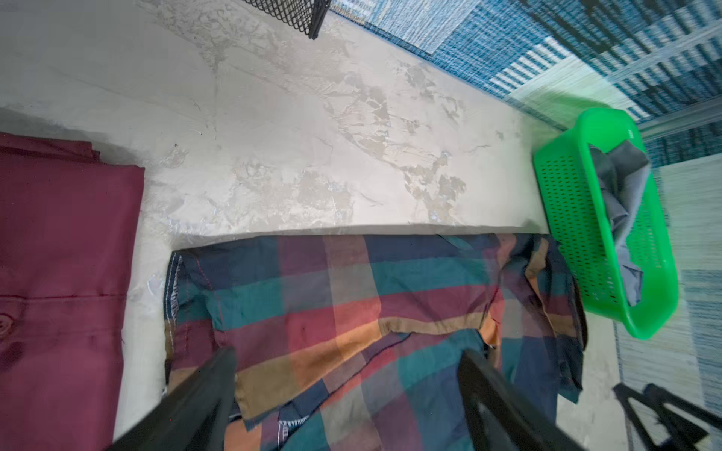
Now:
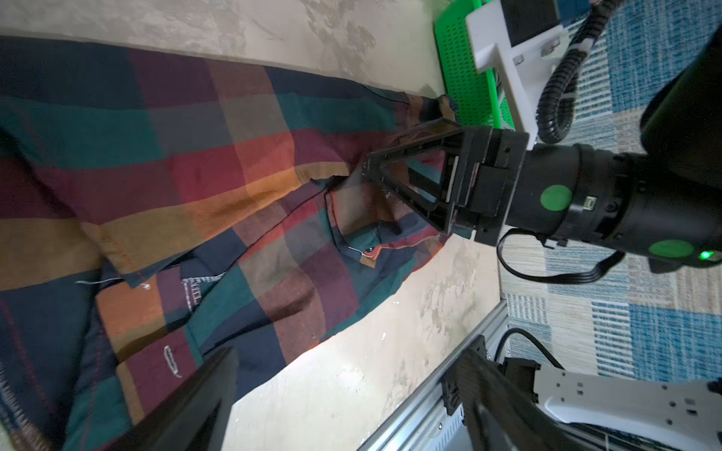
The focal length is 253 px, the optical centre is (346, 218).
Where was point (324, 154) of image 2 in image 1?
[406, 307]
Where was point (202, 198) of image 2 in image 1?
[304, 349]
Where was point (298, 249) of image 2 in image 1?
[371, 398]
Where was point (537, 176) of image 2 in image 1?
moved
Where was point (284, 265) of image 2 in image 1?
[357, 415]
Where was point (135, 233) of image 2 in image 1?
[257, 381]
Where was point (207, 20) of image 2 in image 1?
[329, 202]
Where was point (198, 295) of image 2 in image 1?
[286, 433]
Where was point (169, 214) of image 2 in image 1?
[280, 363]
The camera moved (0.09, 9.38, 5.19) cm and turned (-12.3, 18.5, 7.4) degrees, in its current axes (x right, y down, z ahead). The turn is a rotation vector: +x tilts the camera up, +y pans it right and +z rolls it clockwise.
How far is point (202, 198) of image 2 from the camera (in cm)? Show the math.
Match in image 1: (304, 349)
Lens distortion: small, but non-square pixels can throw off triangulation
Depth by eye ≈ 20.0 cm
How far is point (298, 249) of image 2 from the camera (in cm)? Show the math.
Match in image 1: (371, 398)
Lens distortion: small, but non-square pixels can throw off triangulation
Depth by eye ≈ 25.2 cm
